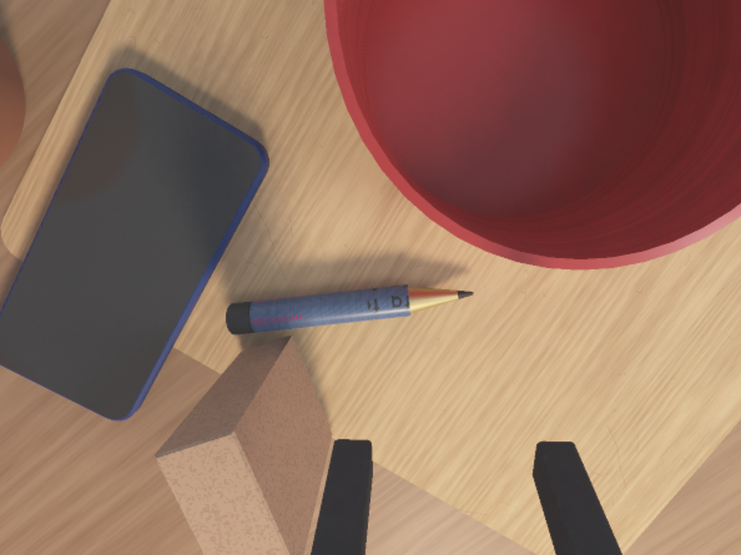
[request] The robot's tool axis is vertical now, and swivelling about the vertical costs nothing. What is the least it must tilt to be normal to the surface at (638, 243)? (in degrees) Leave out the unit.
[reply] 90
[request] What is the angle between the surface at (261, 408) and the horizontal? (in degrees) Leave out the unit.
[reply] 90
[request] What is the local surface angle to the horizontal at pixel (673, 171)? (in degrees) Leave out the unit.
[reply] 88
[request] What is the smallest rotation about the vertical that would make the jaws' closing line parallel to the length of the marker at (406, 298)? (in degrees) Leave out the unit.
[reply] 6
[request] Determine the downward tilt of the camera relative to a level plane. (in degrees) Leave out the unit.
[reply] 76
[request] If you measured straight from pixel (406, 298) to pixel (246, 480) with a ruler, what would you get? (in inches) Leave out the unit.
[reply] 3.6
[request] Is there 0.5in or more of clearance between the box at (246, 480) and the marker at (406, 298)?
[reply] No
